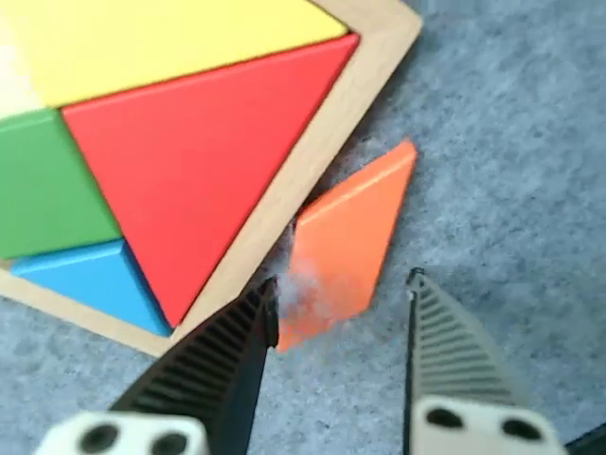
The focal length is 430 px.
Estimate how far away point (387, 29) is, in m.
0.090
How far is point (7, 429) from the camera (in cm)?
16.7
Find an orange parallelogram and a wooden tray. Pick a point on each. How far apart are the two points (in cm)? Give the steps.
Orange parallelogram: pixel (349, 232), depth ~ 11.2 cm
Wooden tray: pixel (355, 90), depth ~ 9.6 cm
Gap in the image plane ~ 3.2 cm
Depth gap = 11.2 - 9.6 = 1.6 cm
Total distance = sqrt(gap in the image plane**2 + depth gap**2) = sqrt(3.2**2 + 1.6**2) = 3.6 cm
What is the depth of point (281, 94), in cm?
9.6
